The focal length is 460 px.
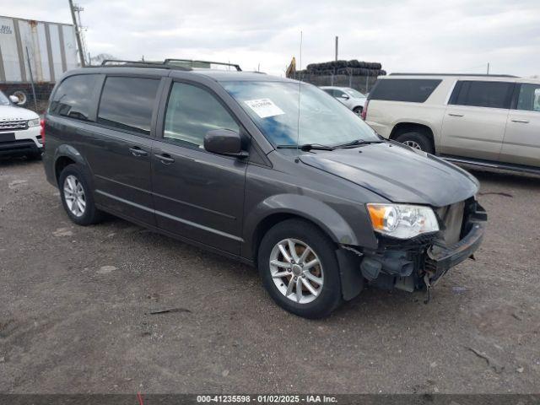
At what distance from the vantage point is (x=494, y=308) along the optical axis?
3562 mm

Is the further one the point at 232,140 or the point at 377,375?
the point at 232,140

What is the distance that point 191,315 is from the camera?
3430 millimetres

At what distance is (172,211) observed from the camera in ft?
13.3

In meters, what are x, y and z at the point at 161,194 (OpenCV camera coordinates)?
(-0.97, -0.07, 4.09)

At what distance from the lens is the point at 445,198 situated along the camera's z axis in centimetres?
317

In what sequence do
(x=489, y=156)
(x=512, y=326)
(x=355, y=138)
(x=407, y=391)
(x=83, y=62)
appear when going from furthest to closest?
(x=83, y=62) > (x=489, y=156) > (x=355, y=138) > (x=512, y=326) > (x=407, y=391)

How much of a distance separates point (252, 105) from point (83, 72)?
253 cm

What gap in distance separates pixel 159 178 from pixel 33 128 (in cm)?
629

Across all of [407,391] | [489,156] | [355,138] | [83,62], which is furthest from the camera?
[83,62]

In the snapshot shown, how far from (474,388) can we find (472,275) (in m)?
1.64

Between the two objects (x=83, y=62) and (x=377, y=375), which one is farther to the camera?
(x=83, y=62)

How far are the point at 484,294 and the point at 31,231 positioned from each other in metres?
4.74

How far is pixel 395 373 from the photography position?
2.80 m

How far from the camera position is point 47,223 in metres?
5.54

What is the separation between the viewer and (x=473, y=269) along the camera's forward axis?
167 inches

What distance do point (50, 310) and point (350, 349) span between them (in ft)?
7.38

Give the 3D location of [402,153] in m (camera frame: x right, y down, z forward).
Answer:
(1.13, -0.41, 3.91)

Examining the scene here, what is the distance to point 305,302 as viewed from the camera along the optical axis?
3.32 m

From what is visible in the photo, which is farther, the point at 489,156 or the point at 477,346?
the point at 489,156

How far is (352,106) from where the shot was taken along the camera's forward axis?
1803 centimetres

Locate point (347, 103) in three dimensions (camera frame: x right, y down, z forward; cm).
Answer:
(306, -393, 1816)

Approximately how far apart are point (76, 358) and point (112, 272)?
1.33 m
